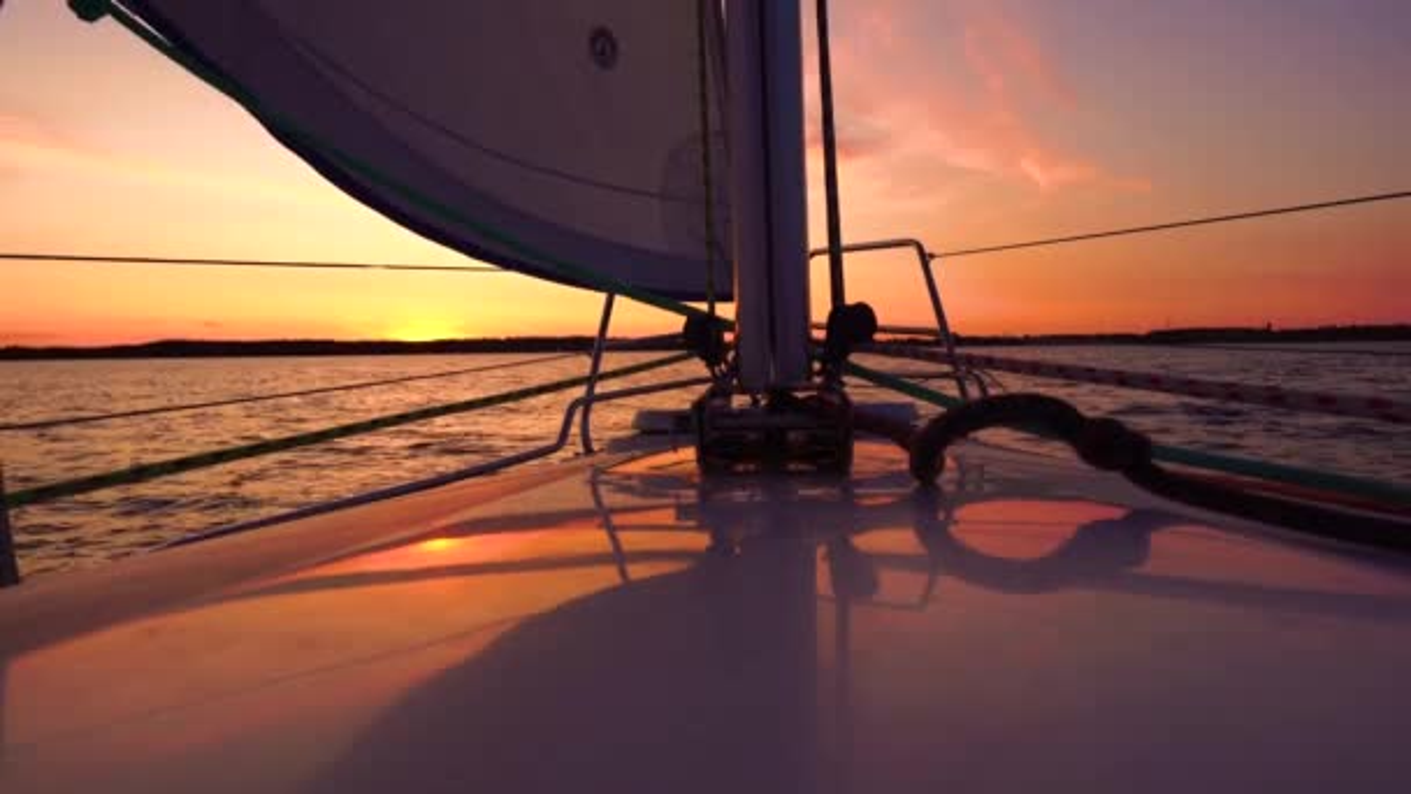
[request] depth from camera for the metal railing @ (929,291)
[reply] About 372.5 centimetres from the camera.
